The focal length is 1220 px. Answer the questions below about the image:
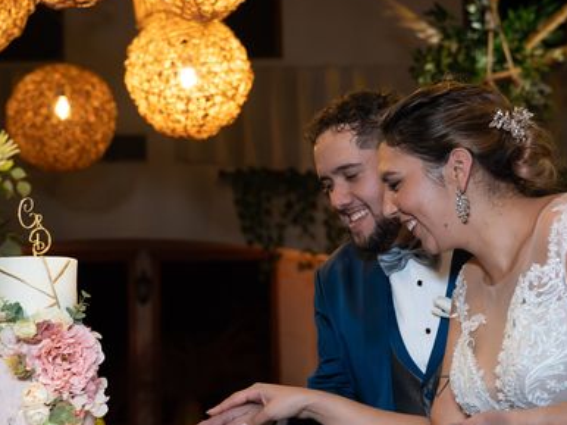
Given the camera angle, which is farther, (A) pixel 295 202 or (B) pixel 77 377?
(A) pixel 295 202

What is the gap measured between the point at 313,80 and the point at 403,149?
867 cm

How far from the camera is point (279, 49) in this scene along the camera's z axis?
11.3m

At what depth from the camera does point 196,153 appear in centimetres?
1086

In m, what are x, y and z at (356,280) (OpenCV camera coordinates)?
(0.18, 0.17, 2.99)

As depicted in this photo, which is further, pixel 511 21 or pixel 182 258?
pixel 182 258

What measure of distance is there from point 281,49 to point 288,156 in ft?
3.53

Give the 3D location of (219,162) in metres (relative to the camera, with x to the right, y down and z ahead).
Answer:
(-0.56, -0.44, 10.80)

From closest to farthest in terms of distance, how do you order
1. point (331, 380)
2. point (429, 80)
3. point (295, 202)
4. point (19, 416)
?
point (19, 416) < point (331, 380) < point (429, 80) < point (295, 202)

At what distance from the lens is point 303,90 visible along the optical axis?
36.1 feet

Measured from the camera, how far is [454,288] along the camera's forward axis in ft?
9.21

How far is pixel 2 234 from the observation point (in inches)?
152

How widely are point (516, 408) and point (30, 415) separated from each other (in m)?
0.91

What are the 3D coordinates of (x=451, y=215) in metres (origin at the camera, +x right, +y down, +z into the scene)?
(0.33, 0.01, 2.42)

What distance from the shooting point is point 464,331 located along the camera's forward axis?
2.54m

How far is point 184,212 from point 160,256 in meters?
0.86

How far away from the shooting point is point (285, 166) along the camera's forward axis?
432 inches

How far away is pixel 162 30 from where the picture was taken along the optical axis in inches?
220

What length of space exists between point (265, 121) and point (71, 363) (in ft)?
28.8

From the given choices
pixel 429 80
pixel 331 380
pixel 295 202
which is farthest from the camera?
pixel 295 202

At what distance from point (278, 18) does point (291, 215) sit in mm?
1842

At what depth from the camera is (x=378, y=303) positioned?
2.93 m

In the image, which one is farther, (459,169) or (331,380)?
(331,380)
